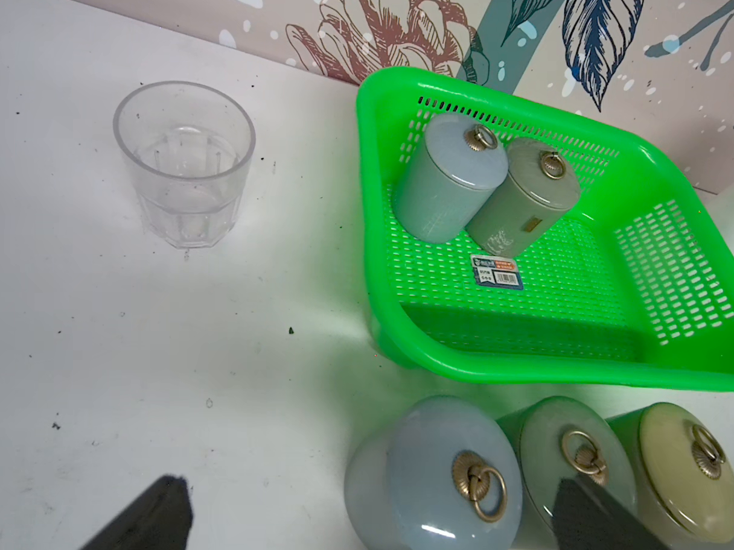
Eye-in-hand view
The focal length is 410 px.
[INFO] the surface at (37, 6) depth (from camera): 377 mm.
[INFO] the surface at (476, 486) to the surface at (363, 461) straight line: 74 mm.
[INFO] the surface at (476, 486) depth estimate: 198 mm.
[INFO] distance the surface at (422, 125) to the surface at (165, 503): 348 mm.
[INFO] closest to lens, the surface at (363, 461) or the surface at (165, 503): The surface at (165, 503).
